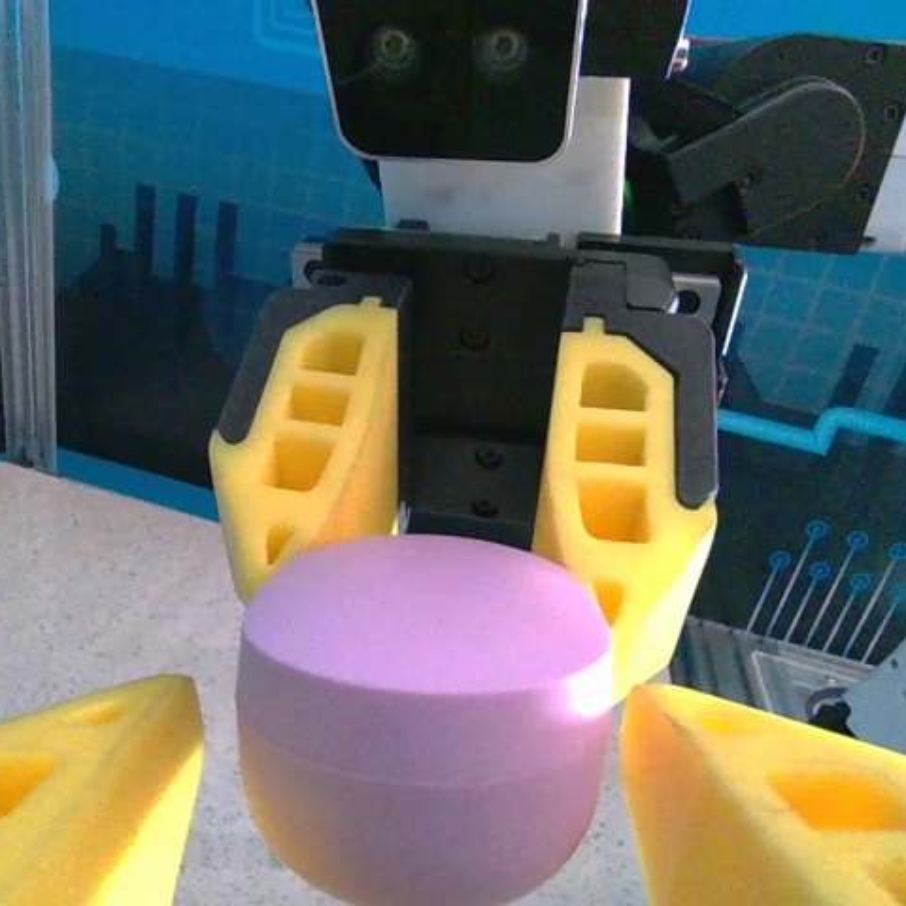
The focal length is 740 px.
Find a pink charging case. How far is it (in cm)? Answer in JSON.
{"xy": [423, 678], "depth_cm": 7.1}
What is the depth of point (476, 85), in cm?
12.3
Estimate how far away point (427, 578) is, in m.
0.09
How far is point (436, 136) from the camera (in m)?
0.13
